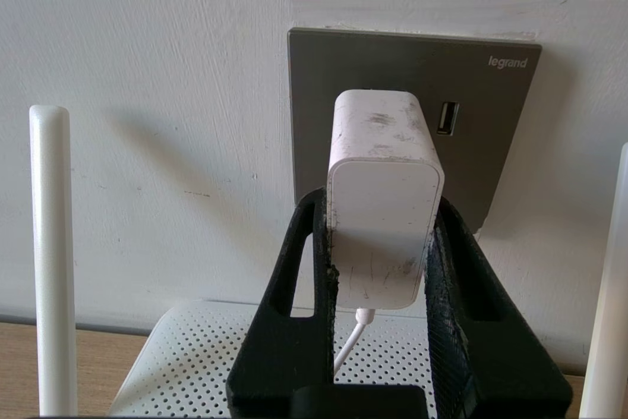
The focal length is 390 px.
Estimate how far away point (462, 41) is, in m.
0.126
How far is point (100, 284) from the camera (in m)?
0.215
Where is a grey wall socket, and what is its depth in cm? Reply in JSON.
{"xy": [473, 73], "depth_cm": 13.3}
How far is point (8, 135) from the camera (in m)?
0.167
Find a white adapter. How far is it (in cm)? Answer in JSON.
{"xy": [384, 171], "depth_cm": 9.7}
